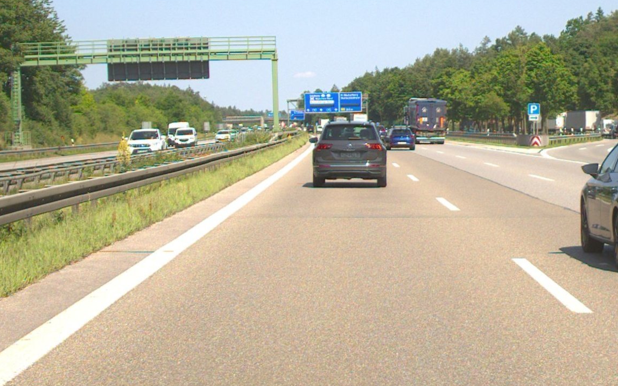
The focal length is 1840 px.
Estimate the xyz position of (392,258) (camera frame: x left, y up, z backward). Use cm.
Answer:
(-92, -72, -2029)

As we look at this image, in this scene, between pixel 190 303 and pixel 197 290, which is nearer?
pixel 190 303

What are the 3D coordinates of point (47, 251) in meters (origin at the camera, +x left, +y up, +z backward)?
(2.57, -0.57, -18.24)

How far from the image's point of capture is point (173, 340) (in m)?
12.7

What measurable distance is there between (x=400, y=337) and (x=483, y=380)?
223 centimetres

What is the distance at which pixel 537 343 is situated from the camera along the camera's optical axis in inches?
493

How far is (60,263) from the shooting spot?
18.1 meters

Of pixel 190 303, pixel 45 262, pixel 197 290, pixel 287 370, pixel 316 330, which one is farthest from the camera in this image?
pixel 45 262

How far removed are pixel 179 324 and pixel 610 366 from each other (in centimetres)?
362

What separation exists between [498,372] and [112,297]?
5.32 m

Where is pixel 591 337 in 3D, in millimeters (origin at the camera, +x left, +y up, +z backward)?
(-1988, -1009, -12938)

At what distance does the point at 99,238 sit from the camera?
21271mm

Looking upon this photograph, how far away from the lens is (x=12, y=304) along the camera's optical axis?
49.6 ft

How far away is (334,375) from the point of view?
432 inches

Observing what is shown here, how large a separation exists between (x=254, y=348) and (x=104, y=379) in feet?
5.79

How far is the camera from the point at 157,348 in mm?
12315

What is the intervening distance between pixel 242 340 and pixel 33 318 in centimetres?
211

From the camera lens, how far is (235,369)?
11230mm

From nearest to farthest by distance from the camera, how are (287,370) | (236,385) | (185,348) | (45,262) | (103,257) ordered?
(236,385), (287,370), (185,348), (45,262), (103,257)

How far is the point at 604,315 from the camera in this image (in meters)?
14.3

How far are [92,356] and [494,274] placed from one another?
23.3ft

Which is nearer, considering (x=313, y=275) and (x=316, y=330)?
(x=316, y=330)
